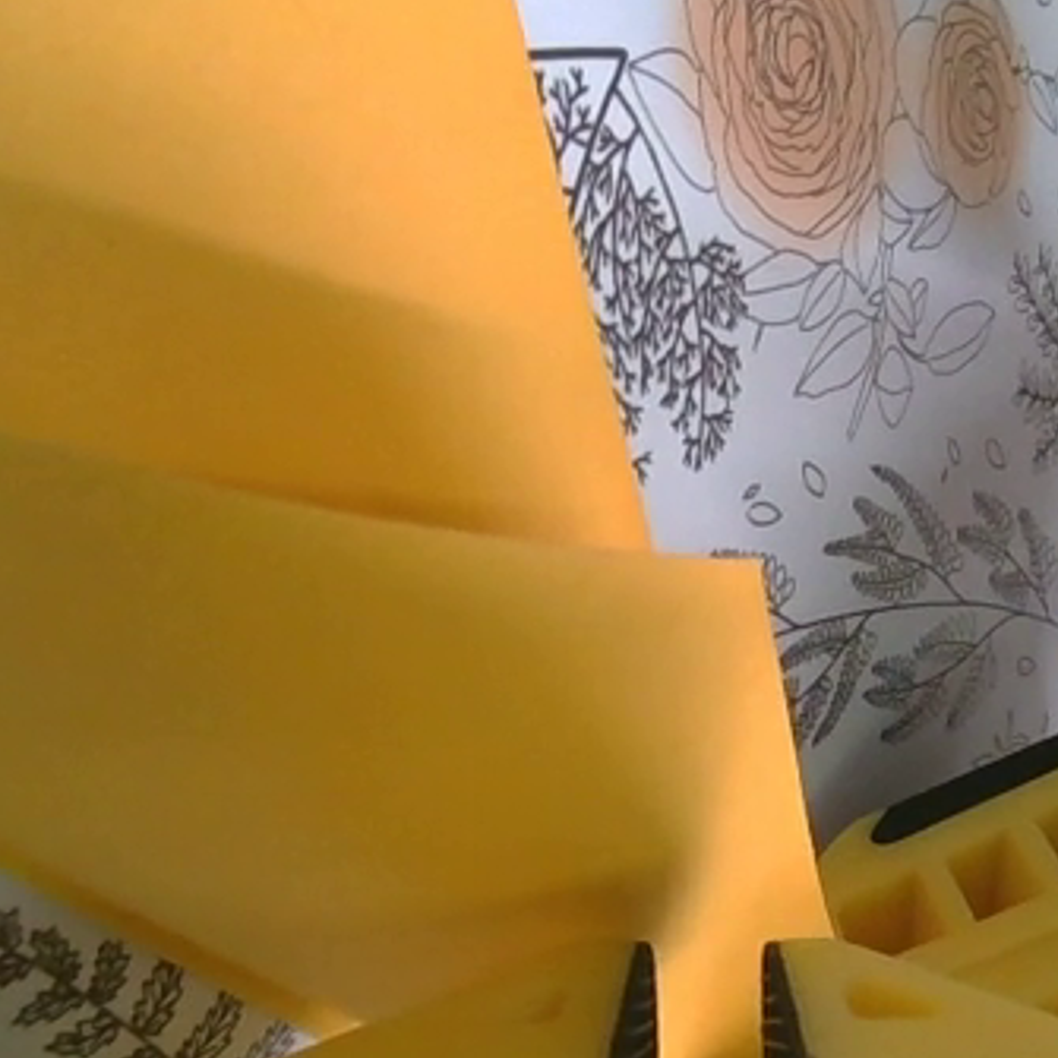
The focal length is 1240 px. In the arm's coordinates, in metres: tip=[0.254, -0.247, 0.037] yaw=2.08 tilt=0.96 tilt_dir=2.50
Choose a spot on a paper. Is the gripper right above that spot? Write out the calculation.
Paper: pixel (140, 415)
Where the gripper would land: (687, 984)
Error right in the picture ≈ -0.035 m
Error up in the picture ≈ 0.045 m
Picture right, in the arm's axes = (cos(yaw), sin(yaw)) = (cos(2.08), sin(2.08)) = (-0.487, 0.873)
Picture up, in the arm's axes = (-sin(yaw), cos(yaw)) = (-0.873, -0.487)
Move = error right × picture right + error up × picture up = -0.035 × (-0.487, 0.873) + 0.045 × (-0.873, -0.487) = (-0.022, -0.052) m
Goal = tip + move = (0.254, -0.247) + (-0.022, -0.052) = (0.232, -0.299) m
Distance to move = √((-0.022)² + (-0.052)²) = 0.056 m
Lined up (within 0.02 m)? 0.056 ≥ 0.02, so no
